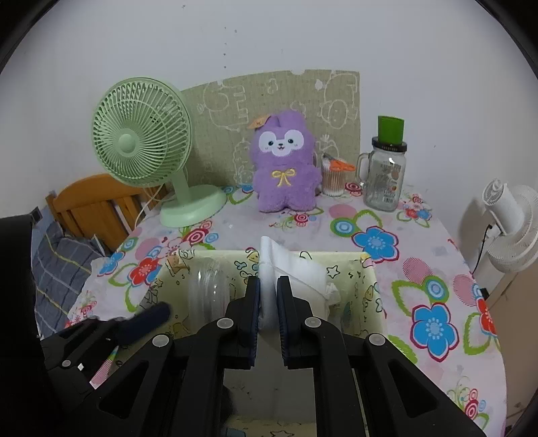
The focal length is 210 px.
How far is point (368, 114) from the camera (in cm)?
38.6
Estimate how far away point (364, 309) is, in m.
0.142
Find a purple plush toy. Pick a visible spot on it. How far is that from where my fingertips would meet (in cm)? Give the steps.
Where the fingertips would meet: pixel (269, 287), depth ≈ 12.9 cm
Purple plush toy: pixel (285, 161), depth ≈ 37.5 cm
Forward = object depth - fingertip depth = 37.5 - 12.9 = 24.6 cm
Right of the fingertips ≈ 3.3 cm
Down from the fingertips ≈ -16.7 cm
Total distance = √(forward² + right² + down²) = √(24.6² + 3.3² + (-16.7)²) = 29.9 cm
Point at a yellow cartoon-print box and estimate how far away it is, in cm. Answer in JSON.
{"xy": [364, 288], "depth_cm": 14.9}
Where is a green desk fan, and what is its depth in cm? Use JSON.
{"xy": [141, 148], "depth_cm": 27.5}
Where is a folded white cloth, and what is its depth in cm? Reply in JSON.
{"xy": [295, 272], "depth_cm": 15.3}
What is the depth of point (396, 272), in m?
0.254
